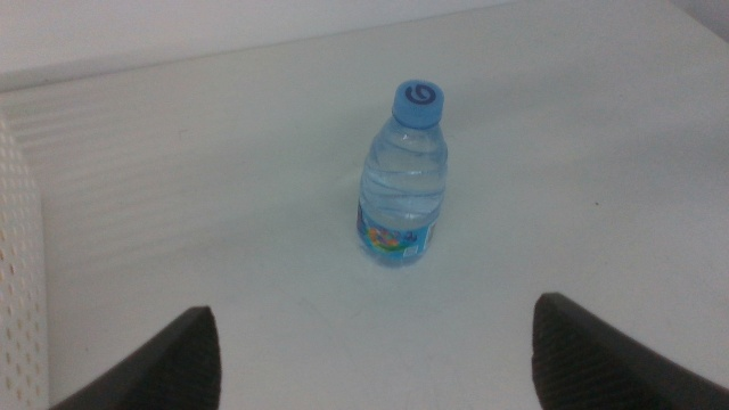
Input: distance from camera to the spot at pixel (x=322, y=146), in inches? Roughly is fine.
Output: 21 in
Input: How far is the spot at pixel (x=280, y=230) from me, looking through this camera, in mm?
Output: 455 mm
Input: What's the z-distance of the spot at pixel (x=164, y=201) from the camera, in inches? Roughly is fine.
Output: 18 in
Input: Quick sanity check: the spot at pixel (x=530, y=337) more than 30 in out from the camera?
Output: nope
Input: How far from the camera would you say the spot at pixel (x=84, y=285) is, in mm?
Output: 409 mm
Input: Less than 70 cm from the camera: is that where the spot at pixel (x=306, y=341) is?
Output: yep
